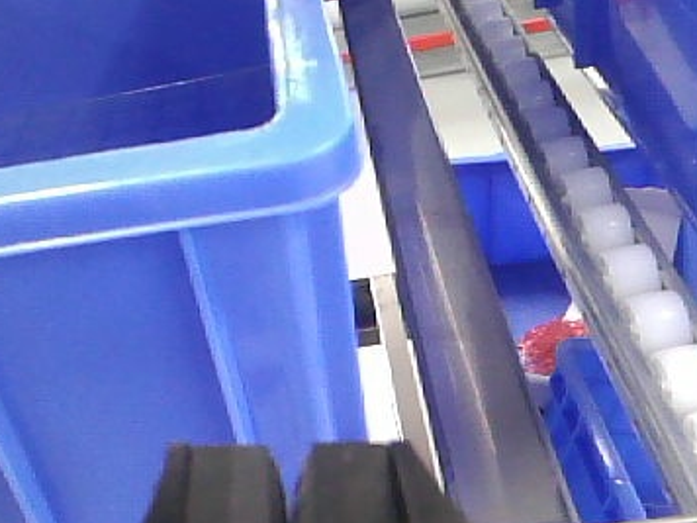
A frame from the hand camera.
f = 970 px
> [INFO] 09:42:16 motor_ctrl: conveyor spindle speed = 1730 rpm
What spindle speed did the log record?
The log recorded a spindle speed of 1730 rpm.
> Do you think the point at x=6, y=120 or the point at x=547, y=200 is closer to the camera? Answer in JSON.
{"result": "point at x=547, y=200"}
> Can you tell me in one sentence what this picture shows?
A large blue plastic bin sits beside a dark metal rail and a track of white rollers, with more blue containers below and dark gripper tips at the bottom edge.
> Depth reading at the point located at x=443, y=281 (inches)? Round it. Answer in JSON.
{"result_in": 17}
> Say the depth of the point at x=333, y=187. Measure in inches. Round it. Answer in JSON.
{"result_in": 9}
> How far from the camera would you say the point at x=206, y=98 is (inches)? Round it. Answer in JSON.
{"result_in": 26}
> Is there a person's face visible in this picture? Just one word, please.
No
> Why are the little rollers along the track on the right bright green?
They're white, not green.
